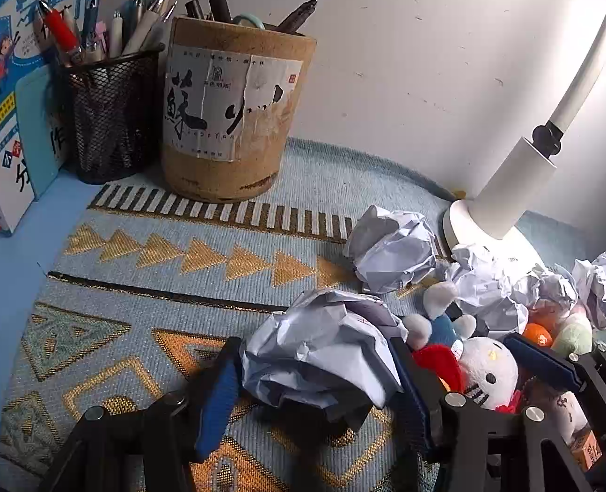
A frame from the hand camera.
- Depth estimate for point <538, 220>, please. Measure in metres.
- 0.328m.
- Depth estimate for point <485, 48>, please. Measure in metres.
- 0.182m.
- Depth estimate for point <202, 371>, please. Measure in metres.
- 0.117m.
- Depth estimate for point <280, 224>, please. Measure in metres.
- 0.196m.
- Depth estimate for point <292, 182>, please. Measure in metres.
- 0.235m.
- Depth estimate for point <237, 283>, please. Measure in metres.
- 0.156m.
